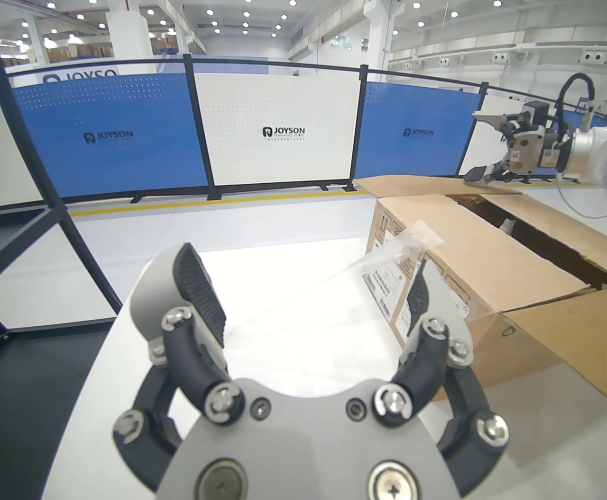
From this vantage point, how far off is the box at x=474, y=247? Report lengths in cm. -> 24.1 centimetres
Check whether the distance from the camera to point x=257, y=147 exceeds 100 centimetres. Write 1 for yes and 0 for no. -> 1
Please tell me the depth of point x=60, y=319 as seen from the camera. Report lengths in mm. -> 1040 millimetres
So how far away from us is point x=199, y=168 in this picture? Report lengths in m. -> 2.123 metres
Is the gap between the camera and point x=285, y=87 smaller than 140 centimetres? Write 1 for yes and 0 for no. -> 0
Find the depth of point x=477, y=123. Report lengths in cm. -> 253.1 centimetres
